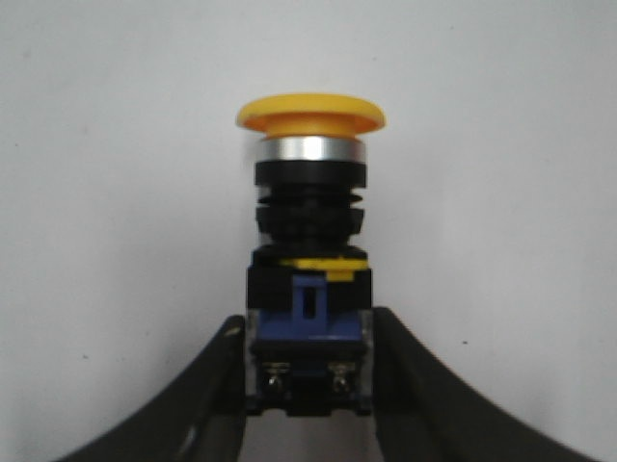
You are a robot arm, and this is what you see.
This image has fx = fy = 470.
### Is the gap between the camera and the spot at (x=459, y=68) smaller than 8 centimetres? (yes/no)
no

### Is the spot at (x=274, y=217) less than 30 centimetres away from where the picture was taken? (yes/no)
yes

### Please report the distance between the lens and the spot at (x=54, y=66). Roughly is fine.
Seen from the camera, the spot at (x=54, y=66) lies at a depth of 14 centimetres.

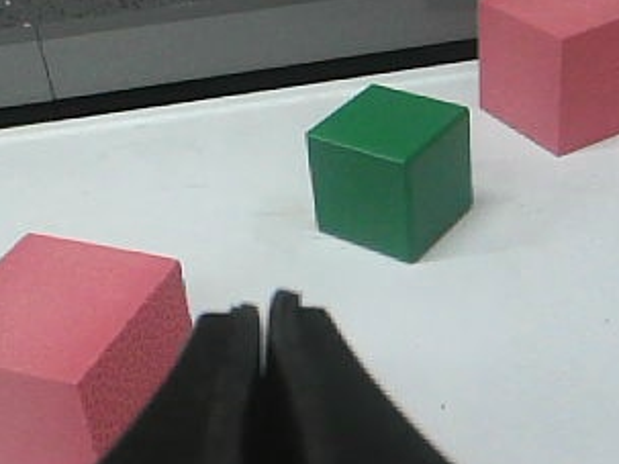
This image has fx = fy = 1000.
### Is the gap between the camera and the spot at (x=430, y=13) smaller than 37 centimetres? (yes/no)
no

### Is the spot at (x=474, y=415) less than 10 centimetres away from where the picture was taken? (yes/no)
no

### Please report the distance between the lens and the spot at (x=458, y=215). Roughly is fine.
Seen from the camera, the spot at (x=458, y=215) lies at a depth of 42 centimetres.

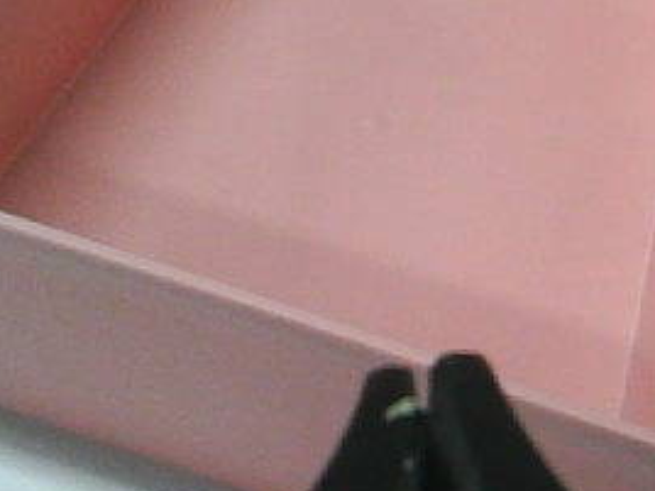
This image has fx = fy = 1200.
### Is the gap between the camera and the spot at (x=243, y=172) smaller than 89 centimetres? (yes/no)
yes

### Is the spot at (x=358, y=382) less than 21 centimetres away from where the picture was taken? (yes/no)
no

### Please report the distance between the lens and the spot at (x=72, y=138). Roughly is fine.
Seen from the camera, the spot at (x=72, y=138) lies at a depth of 42 centimetres.

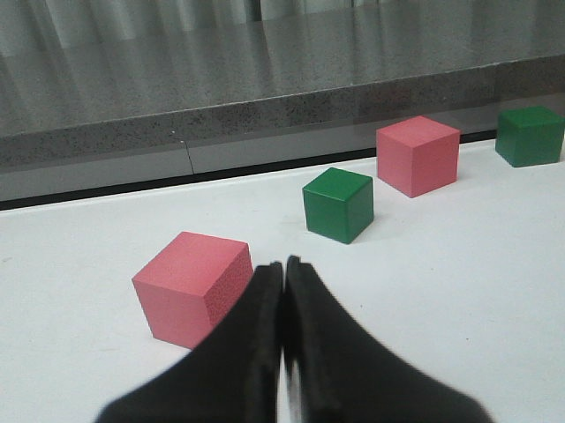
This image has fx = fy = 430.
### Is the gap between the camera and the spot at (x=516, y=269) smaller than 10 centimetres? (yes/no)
no

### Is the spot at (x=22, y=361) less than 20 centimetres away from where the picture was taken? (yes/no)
no

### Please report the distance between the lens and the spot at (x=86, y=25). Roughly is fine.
Seen from the camera, the spot at (x=86, y=25) lies at a depth of 108 centimetres.

